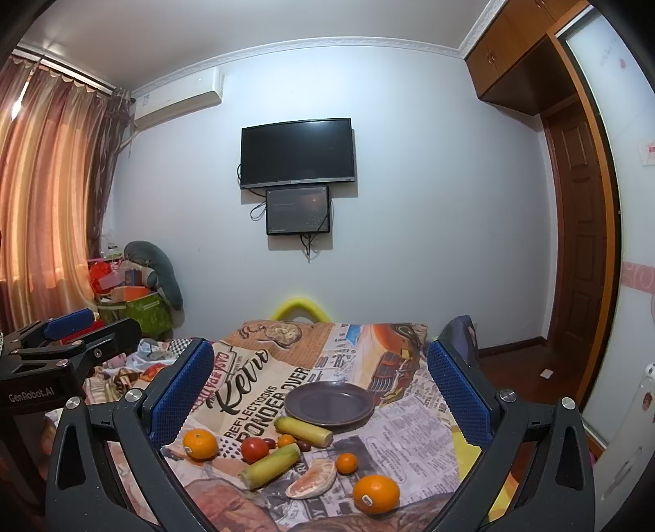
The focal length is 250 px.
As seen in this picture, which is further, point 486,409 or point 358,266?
point 358,266

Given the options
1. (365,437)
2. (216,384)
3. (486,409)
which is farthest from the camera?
(216,384)

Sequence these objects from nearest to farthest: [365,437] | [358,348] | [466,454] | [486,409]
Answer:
1. [486,409]
2. [466,454]
3. [365,437]
4. [358,348]

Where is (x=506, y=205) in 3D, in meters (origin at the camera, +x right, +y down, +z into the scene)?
(1.395, -0.495, 1.474)

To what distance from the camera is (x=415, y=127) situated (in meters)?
1.461

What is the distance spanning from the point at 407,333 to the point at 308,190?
1.052 m

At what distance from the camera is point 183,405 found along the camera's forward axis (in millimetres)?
81

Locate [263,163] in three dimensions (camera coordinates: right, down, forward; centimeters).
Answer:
(-36.5, -69.4, 149.9)

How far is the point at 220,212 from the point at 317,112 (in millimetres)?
968

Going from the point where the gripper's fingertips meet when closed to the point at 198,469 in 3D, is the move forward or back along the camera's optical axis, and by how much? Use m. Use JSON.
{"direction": "forward", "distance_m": 0.157}

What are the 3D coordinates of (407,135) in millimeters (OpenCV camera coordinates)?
(596, -924, 1475)

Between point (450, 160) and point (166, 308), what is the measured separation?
91.93 inches

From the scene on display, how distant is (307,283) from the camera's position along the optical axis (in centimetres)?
165.0

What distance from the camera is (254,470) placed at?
0.280 m

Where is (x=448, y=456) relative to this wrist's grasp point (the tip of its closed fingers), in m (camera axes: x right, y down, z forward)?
(0.221, 0.285, 0.179)

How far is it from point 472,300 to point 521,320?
600mm

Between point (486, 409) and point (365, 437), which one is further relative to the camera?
point (365, 437)

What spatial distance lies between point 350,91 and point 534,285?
6.862ft

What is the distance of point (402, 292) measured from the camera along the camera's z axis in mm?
1611

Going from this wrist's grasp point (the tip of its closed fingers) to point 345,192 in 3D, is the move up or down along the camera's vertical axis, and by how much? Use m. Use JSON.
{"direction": "up", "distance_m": 0.536}

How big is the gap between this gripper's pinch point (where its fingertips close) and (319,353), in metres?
0.681

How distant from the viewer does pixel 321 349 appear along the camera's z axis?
2.596 feet

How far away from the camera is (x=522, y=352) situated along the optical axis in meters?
1.532

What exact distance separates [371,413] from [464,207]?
1551 millimetres

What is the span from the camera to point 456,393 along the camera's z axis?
0.085 metres

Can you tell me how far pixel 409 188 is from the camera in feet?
4.998

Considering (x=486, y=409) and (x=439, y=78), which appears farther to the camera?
(x=439, y=78)
